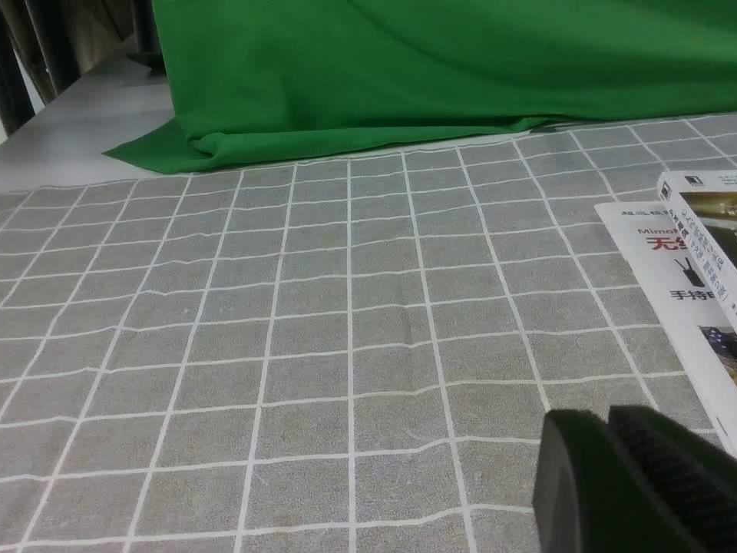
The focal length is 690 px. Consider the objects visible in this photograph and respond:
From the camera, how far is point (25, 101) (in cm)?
98.8

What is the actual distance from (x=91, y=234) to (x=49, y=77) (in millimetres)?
617

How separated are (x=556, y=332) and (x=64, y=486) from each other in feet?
0.925

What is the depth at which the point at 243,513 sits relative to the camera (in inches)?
12.80

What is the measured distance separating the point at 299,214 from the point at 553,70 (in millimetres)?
270

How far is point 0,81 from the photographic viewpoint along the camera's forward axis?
0.951 m

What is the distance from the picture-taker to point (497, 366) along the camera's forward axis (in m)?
0.386

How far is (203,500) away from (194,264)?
23.4 cm

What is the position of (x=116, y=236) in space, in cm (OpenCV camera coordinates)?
(-21.6, -3.5, 58.7)

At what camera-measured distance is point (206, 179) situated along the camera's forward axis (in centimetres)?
66.1

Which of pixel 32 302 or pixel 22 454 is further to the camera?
pixel 32 302

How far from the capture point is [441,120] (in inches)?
27.01

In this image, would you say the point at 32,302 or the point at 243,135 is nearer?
the point at 32,302

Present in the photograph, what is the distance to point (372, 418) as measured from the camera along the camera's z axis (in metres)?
0.365

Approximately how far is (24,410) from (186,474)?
5.11 inches

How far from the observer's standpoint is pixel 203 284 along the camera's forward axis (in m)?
0.503

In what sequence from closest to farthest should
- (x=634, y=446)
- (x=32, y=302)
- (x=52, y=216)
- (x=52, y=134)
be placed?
(x=634, y=446) → (x=32, y=302) → (x=52, y=216) → (x=52, y=134)

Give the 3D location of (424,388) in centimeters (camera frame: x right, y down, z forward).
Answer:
(3.0, 6.1, 38.0)

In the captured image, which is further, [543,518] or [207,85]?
[207,85]

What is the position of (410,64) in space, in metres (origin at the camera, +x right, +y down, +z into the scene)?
(0.039, -0.200, 0.659)

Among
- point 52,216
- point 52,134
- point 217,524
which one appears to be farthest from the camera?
point 52,134

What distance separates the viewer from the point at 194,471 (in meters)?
0.350

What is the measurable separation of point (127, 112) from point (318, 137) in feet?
1.071
